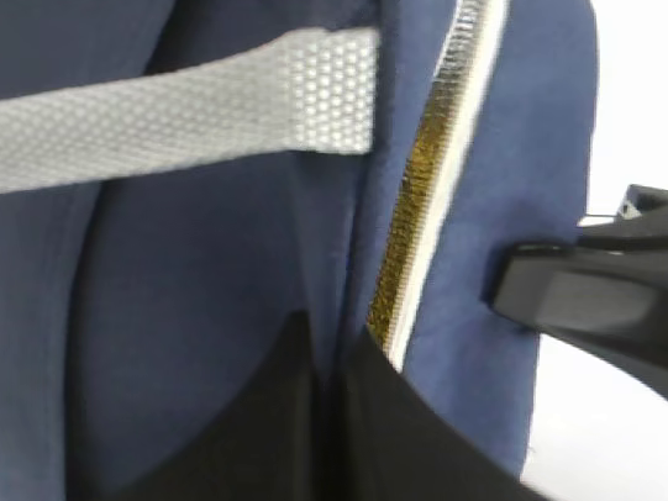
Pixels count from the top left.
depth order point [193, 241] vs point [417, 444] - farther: point [193, 241]
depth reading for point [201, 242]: 0.125 m
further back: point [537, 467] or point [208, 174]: point [537, 467]
